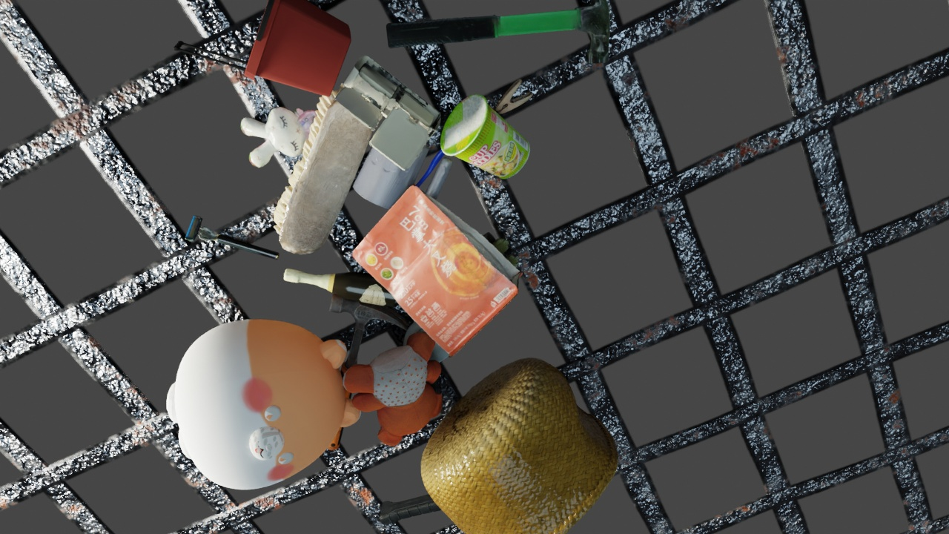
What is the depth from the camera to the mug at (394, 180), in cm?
102.5
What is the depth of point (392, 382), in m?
1.062
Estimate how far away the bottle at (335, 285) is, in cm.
112.1
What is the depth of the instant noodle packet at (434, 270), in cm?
102.9
